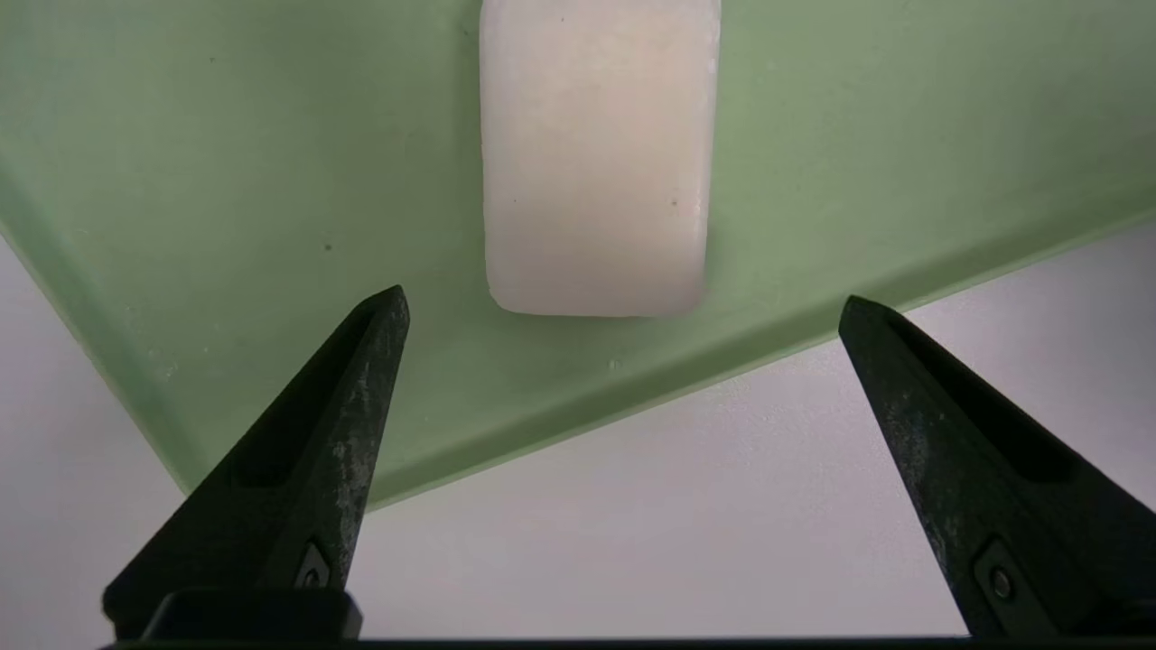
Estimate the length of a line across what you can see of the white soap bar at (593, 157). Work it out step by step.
Actual size ≈ 5.6 cm
Opposite edges: (483, 157), (710, 157)
Apparent size = 710 - 483 = 227 px
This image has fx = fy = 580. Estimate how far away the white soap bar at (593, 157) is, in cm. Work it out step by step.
Distance = focal length * actual size / apparent size = 580 * 5.6 / 227 = 14.3 cm
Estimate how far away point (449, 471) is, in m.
0.200
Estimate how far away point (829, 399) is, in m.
0.189
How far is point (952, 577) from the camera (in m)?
0.087
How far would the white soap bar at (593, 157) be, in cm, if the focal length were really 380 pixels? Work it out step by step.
Distance = focal length * actual size / apparent size = 380 * 5.6 / 227 = 9.4 cm
